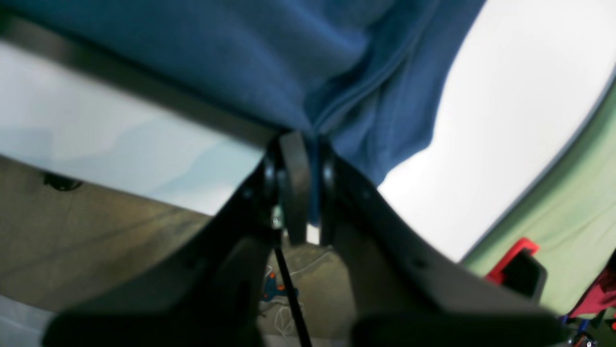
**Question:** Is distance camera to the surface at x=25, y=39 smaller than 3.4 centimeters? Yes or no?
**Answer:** No

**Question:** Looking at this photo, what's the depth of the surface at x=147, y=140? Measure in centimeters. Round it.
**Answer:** Approximately 11 centimeters

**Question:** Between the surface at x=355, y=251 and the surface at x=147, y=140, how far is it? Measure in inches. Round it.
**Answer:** Approximately 4 inches

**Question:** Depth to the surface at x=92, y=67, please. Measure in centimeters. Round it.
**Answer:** Approximately 9 centimeters

